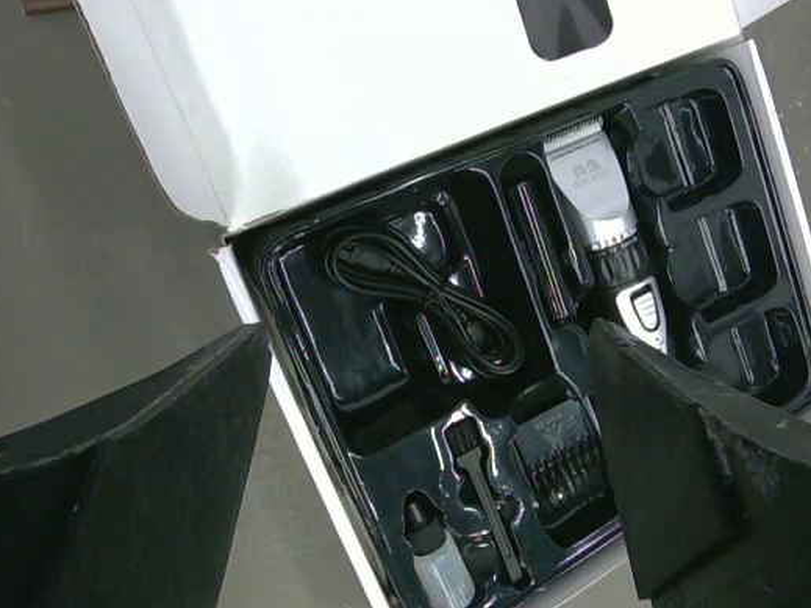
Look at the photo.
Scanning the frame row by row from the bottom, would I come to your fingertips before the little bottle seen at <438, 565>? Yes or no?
No.
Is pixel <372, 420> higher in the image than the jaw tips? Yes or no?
No.
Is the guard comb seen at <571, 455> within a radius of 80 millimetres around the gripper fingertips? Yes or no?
no
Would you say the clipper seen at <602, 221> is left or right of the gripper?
Right for the clipper seen at <602, 221>.
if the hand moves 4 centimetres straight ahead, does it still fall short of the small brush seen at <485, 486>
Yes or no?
no
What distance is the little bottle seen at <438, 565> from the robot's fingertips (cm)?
About 15.6 centimetres from the little bottle seen at <438, 565>.
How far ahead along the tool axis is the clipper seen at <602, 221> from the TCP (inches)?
Still 4.6 inches.
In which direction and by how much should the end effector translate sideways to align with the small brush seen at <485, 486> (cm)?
2.7 centimetres to the right, more or less.
